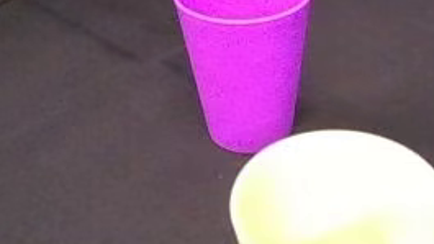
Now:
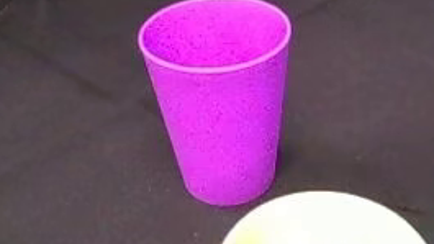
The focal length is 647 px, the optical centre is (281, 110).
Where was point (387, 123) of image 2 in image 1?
[395, 84]
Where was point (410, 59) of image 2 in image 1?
[417, 28]
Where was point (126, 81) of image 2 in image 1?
[151, 43]
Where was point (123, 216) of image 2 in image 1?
[153, 161]
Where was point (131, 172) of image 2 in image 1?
[159, 123]
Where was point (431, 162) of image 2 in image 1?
out of view
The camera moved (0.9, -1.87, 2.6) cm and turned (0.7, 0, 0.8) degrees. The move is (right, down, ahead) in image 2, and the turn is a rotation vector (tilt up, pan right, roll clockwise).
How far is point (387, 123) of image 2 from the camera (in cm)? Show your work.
Same point in image 1: (395, 84)
Lens distortion: small
Without the rotation = (395, 84) rotated by (-0.7, 0, -0.8) degrees = (395, 90)
Shift in y = 90 - 123 = -33 px
Pixels from centre = 90 - 110 = -20 px
Depth = (focal length * move down - pixels from centre * move ahead) / shift = (647 * (-1.87) - (-20) * 2.6) / (-33) = (-1209.89 - (-52)) / (-33) = -1157.89 / (-33) = 35.1 cm
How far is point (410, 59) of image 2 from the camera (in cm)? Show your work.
Same point in image 1: (417, 28)
Lens distortion: small
Without the rotation = (417, 28) rotated by (-0.7, 0, -0.8) degrees = (416, 34)
Shift in y = 34 - 59 = -25 px
Pixels from centre = 34 - 110 = -76 px
Depth = (focal length * move down - pixels from centre * move ahead) / shift = (647 * (-1.87) - (-76) * 2.6) / (-25) = (-1209.89 - (-197.6)) / (-25) = -1012.29 / (-25) = 40.5 cm
